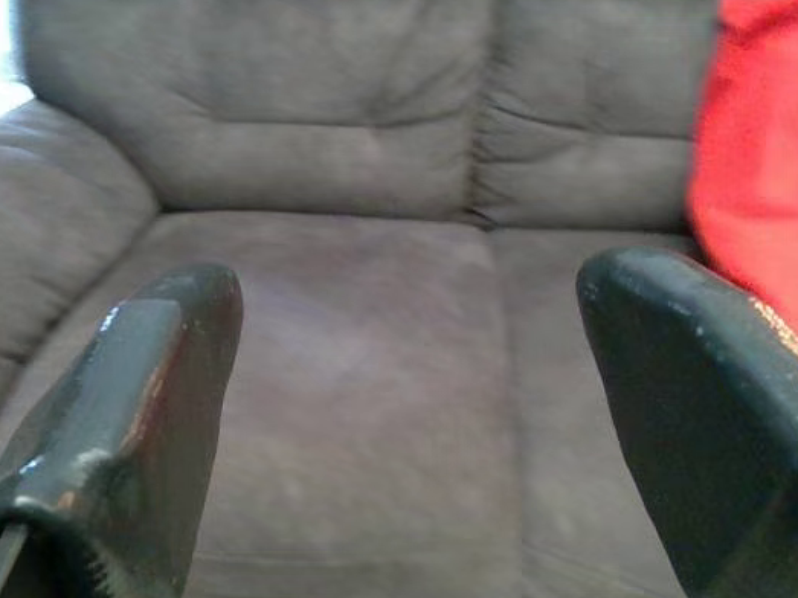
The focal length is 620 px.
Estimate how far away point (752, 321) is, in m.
0.07
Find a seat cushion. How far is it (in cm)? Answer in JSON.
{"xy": [595, 566], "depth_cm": 48.1}
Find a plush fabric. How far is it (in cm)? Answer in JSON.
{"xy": [298, 93], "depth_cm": 82.1}
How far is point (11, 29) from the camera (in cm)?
86.6
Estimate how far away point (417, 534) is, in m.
0.50
